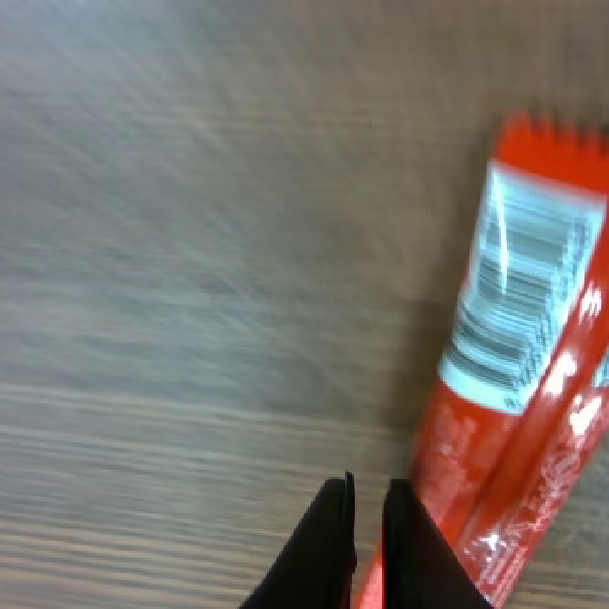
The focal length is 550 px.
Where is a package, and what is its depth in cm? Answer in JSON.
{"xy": [581, 186], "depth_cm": 7.1}
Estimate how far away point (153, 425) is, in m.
0.114
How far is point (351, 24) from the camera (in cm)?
7.1
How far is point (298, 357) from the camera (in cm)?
9.9
